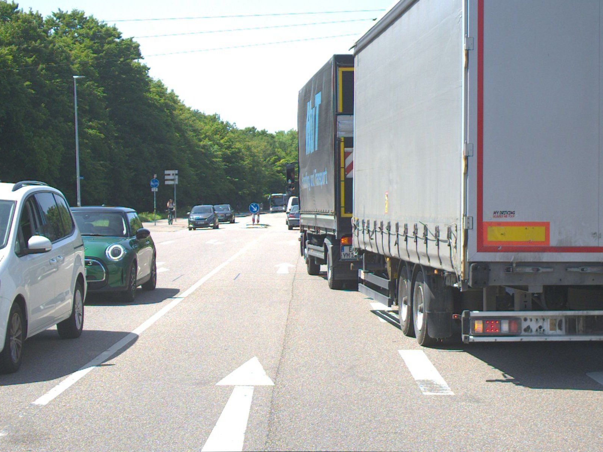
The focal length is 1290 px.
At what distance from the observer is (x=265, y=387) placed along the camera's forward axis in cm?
1067

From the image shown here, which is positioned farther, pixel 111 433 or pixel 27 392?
pixel 27 392

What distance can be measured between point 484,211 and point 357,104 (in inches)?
373

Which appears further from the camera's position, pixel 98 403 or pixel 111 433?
pixel 98 403

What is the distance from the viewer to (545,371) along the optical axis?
422 inches

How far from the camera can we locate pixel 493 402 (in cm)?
1004

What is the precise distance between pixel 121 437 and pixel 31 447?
0.65 meters

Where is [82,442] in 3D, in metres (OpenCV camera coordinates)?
(-1.40, 1.38, 8.28)

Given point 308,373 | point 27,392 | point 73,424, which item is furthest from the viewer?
point 308,373

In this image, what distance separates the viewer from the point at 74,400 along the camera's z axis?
989 centimetres

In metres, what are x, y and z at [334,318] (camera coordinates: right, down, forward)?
(0.43, 1.20, 16.89)

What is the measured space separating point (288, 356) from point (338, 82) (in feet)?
24.6

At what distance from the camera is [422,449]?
810 centimetres

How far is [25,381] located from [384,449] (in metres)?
4.03

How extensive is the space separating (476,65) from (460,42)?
0.83 meters

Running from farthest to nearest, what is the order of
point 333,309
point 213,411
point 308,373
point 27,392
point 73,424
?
1. point 333,309
2. point 308,373
3. point 27,392
4. point 213,411
5. point 73,424

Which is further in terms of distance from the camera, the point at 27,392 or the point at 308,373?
the point at 308,373

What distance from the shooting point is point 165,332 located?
1507 centimetres

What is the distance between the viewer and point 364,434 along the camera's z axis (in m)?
8.56

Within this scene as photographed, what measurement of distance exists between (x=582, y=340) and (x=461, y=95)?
2.30 metres

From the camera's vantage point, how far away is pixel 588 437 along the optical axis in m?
8.61

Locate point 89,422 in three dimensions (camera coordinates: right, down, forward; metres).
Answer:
(-1.46, 1.35, 8.89)

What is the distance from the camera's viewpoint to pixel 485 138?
10.2m
